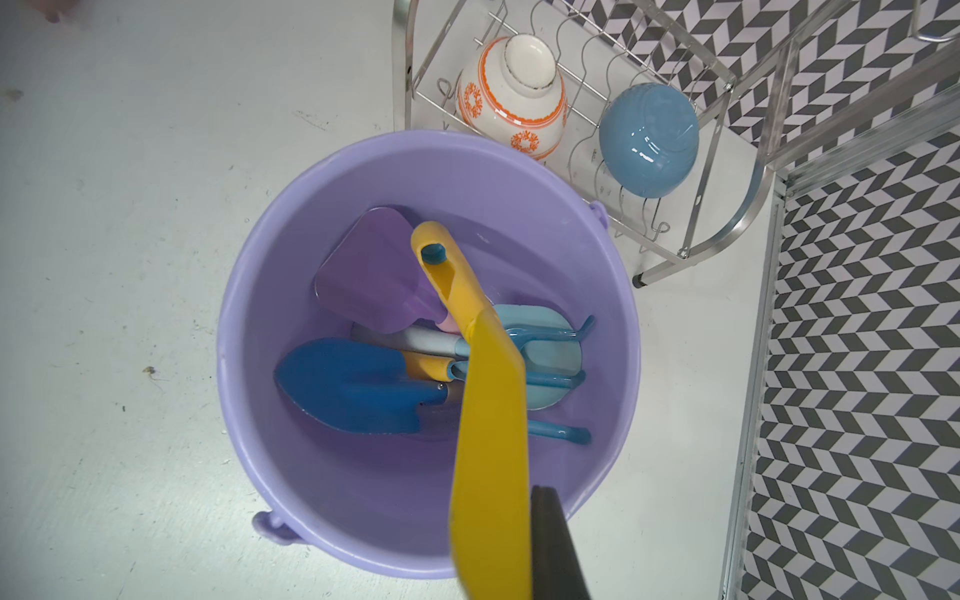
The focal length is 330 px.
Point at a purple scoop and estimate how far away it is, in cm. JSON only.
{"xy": [371, 284], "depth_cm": 22.5}
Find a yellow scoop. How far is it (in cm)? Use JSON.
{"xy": [504, 548], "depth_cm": 6.8}
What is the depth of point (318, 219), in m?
0.170
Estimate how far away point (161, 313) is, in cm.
27.6
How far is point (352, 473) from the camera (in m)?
0.184
